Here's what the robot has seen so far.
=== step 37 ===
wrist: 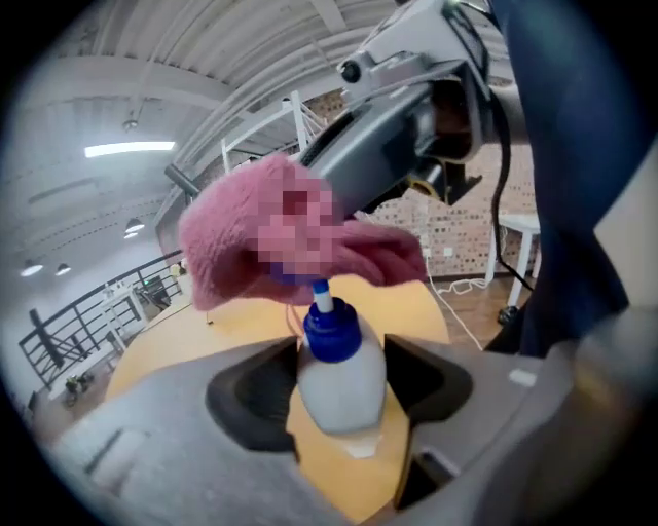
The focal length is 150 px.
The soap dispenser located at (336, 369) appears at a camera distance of five centimetres.
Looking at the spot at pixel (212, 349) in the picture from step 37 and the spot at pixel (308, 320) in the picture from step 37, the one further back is the spot at pixel (212, 349) in the picture from step 37.
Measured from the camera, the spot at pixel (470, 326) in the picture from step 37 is eighty-eight centimetres away.
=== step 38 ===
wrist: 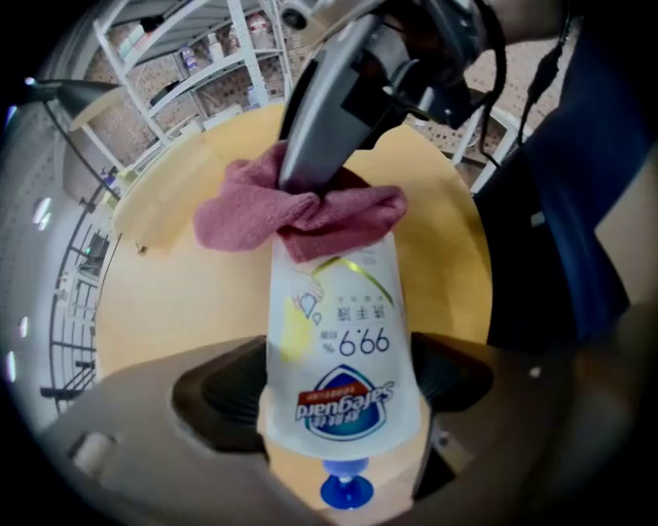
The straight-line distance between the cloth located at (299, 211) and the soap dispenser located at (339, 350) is seven centimetres.
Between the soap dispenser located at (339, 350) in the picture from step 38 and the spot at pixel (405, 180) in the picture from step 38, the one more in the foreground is the soap dispenser located at (339, 350) in the picture from step 38.
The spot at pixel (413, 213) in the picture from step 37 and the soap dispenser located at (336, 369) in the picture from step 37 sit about one hundred sixty centimetres from each other.
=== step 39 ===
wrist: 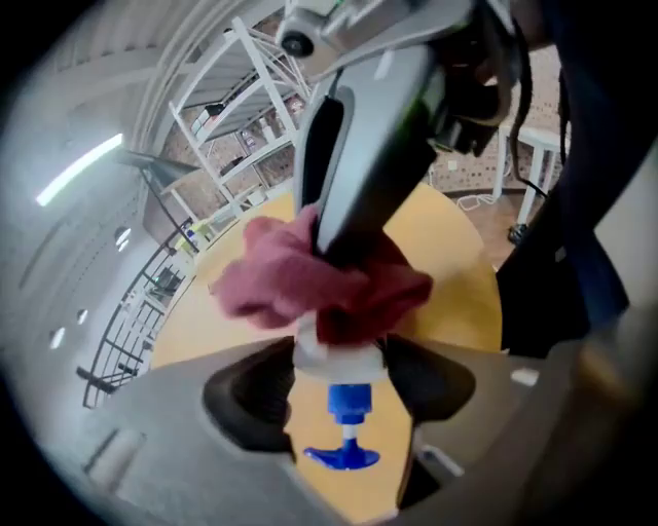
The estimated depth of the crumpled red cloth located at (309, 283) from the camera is seven centimetres.
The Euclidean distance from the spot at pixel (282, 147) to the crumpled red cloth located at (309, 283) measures one hundred seventy-seven centimetres.
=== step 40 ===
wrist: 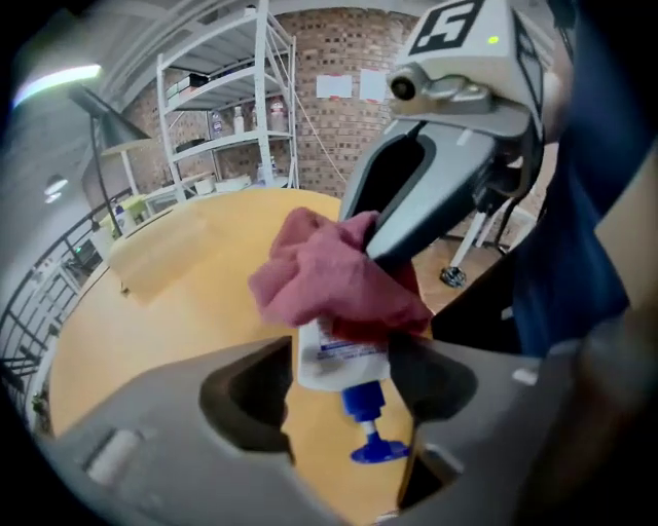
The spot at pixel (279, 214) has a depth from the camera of thirty-nine centimetres.
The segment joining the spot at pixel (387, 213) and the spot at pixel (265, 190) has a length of sixty-three centimetres.
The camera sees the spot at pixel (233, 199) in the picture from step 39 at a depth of one hundred twenty-eight centimetres.
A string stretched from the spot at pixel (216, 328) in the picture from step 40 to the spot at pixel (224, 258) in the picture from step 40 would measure fourteen centimetres.
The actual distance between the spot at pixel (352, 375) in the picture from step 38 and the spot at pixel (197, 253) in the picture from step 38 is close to nineteen centimetres.
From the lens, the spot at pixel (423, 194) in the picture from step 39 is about twenty-nine centimetres away.
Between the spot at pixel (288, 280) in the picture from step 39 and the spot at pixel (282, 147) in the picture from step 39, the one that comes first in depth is the spot at pixel (288, 280) in the picture from step 39.
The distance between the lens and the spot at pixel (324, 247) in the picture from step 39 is nine centimetres.
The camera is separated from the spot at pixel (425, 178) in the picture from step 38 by sixteen centimetres.
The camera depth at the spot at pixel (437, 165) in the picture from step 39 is one hundred fourteen centimetres.
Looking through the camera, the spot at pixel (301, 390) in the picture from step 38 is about seven centimetres away.
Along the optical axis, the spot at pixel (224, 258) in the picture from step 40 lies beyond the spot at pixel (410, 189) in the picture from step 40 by sixteen centimetres.
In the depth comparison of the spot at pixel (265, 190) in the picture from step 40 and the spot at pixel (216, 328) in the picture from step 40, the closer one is the spot at pixel (216, 328) in the picture from step 40.
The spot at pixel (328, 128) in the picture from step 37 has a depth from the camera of eleven centimetres.
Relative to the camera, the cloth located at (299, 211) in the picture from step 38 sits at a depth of seven centimetres.
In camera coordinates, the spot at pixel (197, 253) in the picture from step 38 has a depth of fourteen centimetres.
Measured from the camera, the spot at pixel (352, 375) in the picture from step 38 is seven centimetres away.
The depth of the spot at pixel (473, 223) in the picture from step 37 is one hundred twenty-one centimetres.
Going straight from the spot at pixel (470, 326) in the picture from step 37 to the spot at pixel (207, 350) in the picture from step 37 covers one hundred forty-five centimetres.
